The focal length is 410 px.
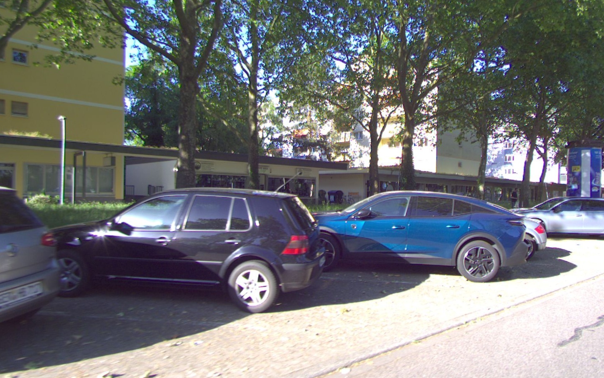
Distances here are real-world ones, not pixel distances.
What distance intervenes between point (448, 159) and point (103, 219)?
52.0m

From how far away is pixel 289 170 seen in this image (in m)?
33.5

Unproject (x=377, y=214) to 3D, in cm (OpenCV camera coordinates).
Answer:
(135, 44, 738)

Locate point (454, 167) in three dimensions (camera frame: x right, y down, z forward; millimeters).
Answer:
(20011, -2681, 53620)

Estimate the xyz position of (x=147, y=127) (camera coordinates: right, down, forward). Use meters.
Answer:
(-17.70, -6.73, 48.65)

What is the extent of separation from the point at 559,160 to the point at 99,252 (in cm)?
7670

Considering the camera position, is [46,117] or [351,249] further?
[46,117]

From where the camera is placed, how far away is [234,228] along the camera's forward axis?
17.1 feet

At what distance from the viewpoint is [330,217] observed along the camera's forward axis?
7452mm

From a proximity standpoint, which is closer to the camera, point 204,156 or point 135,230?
point 135,230

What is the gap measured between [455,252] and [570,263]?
3.64 meters

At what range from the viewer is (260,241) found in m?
5.02

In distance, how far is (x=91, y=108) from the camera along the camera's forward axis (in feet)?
85.3

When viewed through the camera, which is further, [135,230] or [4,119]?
[4,119]

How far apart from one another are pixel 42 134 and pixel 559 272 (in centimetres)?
2622

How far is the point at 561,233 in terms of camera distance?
589 inches

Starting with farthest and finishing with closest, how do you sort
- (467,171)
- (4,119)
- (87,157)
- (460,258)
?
(467,171), (87,157), (4,119), (460,258)

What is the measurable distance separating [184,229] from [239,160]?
24.1m

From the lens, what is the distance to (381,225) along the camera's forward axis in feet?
24.0

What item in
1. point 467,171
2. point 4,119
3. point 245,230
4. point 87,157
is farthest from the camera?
point 467,171

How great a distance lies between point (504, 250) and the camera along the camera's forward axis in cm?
699

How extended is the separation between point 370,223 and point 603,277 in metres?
4.63

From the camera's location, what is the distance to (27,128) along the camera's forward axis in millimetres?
23950
